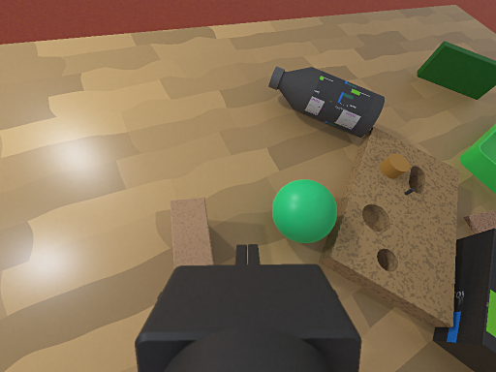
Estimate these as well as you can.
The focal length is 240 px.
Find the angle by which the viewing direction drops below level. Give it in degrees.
59
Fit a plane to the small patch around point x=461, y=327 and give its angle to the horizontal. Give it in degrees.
90
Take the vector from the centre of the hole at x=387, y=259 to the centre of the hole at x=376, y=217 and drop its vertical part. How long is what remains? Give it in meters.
0.05
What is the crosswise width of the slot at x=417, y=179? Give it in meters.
0.02
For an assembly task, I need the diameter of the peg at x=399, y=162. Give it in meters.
0.03
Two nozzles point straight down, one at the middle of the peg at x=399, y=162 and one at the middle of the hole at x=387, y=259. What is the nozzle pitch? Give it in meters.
0.12
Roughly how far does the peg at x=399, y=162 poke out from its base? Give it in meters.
0.02
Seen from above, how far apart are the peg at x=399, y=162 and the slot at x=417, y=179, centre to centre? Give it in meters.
0.04
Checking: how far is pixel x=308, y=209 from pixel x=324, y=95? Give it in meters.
0.18
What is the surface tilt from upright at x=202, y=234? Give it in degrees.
90
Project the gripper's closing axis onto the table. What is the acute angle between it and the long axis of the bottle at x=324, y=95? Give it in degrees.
22
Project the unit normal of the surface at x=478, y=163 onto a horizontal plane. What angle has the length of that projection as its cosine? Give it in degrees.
0
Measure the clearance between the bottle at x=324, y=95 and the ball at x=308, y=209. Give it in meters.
0.13
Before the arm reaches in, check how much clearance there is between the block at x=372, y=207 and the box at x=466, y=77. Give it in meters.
0.24
